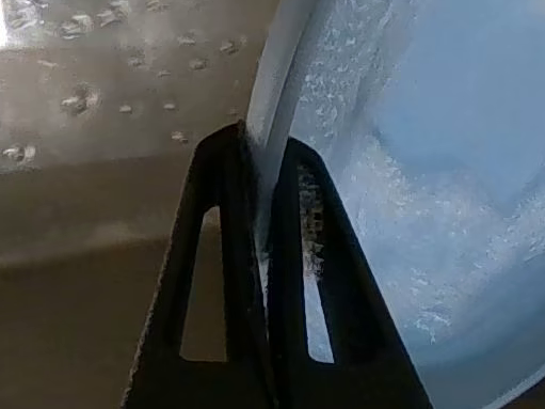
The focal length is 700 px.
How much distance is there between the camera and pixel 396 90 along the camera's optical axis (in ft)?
0.513

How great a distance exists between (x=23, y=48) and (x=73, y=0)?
35 millimetres

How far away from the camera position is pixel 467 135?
17.9 centimetres

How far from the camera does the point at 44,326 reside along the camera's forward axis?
347 mm

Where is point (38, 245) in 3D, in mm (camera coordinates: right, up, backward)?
(-136, -24, -391)

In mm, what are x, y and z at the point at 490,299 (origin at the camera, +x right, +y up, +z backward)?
(61, -27, -208)

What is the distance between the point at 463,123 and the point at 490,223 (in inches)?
1.56

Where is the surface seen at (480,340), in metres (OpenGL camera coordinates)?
(0.058, -0.039, -0.208)

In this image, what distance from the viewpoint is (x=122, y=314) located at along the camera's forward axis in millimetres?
367

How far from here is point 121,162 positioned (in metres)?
0.408

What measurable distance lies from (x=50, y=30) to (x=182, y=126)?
10.9 cm

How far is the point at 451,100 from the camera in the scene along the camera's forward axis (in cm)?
16.9

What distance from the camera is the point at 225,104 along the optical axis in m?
0.437

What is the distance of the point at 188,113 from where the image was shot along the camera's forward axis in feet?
1.385

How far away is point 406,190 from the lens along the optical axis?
17.7 cm

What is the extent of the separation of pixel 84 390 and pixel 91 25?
185 millimetres
